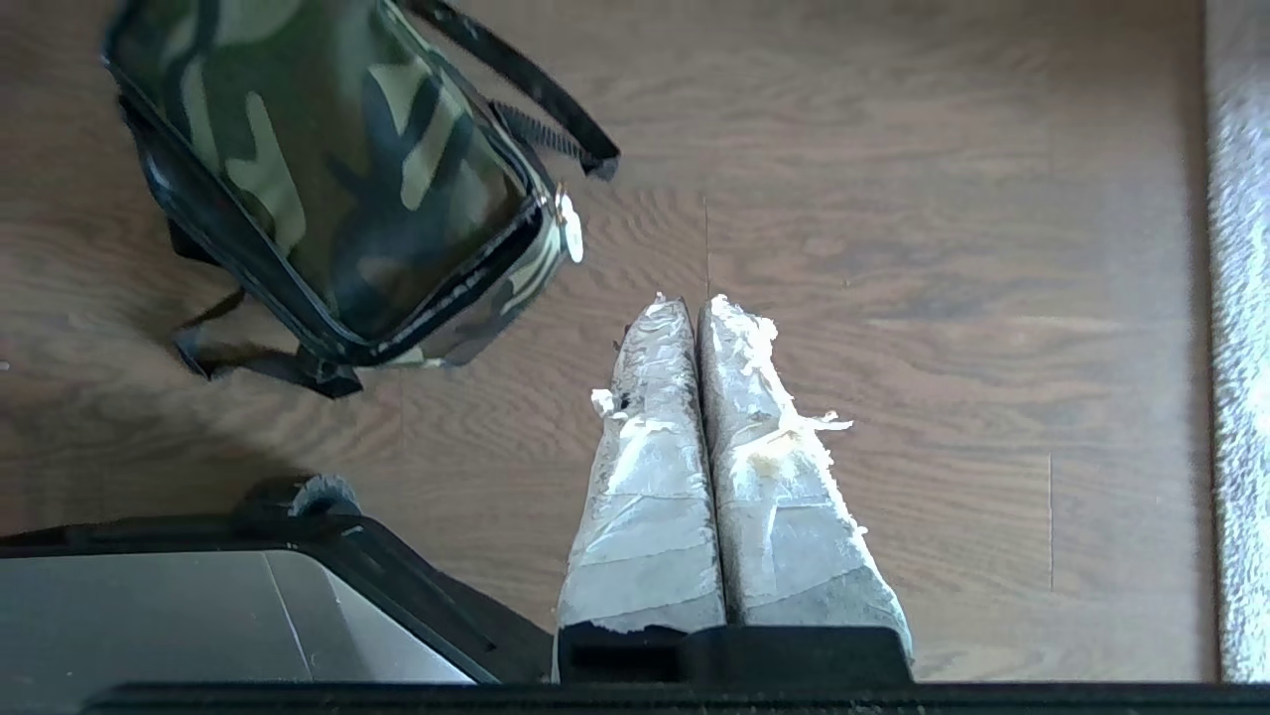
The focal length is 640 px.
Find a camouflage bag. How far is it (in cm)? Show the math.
Pixel: (350, 182)
Endpoints: (155, 198), (568, 198)
Apparent size = 568 - 155 = 413 px
Physical size ≈ 30.7 cm
Depth = focal length × physical size / apparent size = 640 × 30.7 / 413 = 47.6 cm
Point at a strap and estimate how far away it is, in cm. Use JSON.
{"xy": [460, 28], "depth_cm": 60.7}
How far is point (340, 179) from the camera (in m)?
0.45
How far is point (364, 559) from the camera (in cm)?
39.2
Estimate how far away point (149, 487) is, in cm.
64.0
